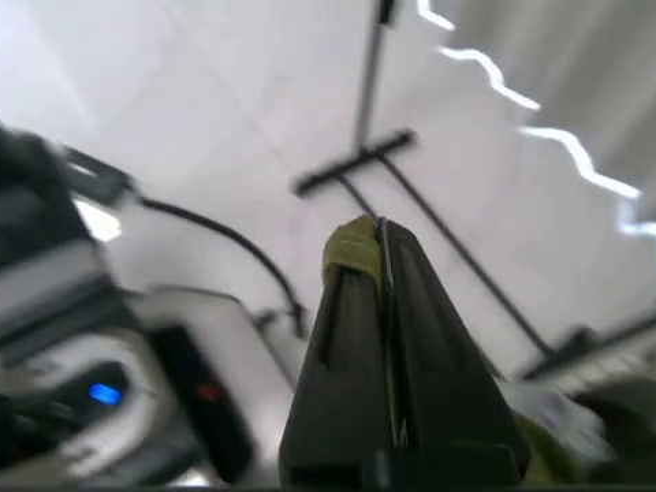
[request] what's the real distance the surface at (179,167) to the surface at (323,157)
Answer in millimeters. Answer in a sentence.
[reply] The surface at (323,157) lies at a distance from the surface at (179,167) of about 409mm.
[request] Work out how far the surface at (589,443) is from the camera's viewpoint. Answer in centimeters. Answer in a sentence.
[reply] The surface at (589,443) sits 52.0cm from the camera.
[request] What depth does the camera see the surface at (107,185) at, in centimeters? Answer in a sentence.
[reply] The camera sees the surface at (107,185) at a depth of 116.3cm.
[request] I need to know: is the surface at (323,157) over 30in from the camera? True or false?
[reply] True.
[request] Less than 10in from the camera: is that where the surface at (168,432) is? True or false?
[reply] False.
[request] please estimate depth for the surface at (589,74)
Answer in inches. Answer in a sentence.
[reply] The estimated depth of the surface at (589,74) from the camera is 47.2in.
